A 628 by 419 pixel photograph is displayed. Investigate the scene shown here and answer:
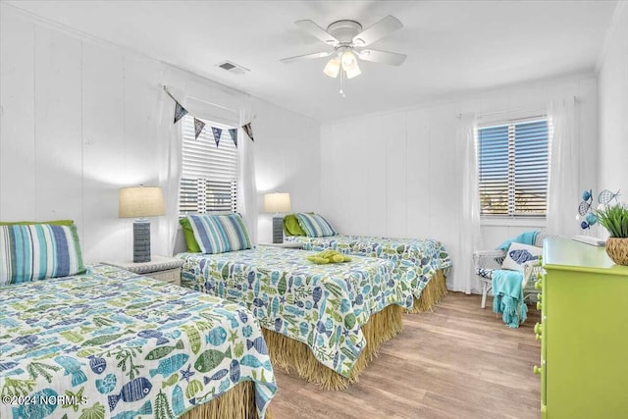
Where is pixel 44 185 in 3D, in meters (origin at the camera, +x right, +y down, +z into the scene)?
(-2.02, -0.18, 2.43)

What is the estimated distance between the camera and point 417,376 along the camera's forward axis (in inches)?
86.2

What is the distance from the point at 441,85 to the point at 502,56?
81 centimetres

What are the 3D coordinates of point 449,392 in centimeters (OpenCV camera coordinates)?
(84, 113, 200)

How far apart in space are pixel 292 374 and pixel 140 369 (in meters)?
1.40

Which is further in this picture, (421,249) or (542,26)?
(421,249)

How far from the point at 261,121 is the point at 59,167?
2389 mm

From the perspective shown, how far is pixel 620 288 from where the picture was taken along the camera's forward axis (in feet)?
4.17

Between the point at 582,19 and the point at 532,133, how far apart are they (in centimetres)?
161

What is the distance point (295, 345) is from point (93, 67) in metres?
2.79

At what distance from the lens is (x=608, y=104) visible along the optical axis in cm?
286

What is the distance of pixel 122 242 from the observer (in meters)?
2.92

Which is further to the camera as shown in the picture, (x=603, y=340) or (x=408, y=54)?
(x=408, y=54)

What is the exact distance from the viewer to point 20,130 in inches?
91.3

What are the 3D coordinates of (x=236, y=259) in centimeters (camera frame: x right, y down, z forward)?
(-67, 44, 284)

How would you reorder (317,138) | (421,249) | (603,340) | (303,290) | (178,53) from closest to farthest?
(603,340) → (303,290) → (178,53) → (421,249) → (317,138)

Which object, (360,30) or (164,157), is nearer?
(360,30)

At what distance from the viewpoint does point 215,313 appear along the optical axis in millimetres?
1382

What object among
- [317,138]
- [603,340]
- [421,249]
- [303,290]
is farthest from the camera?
[317,138]

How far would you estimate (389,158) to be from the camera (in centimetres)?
489

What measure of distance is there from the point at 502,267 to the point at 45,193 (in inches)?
170

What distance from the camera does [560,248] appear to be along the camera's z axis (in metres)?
1.85

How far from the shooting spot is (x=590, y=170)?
351 cm
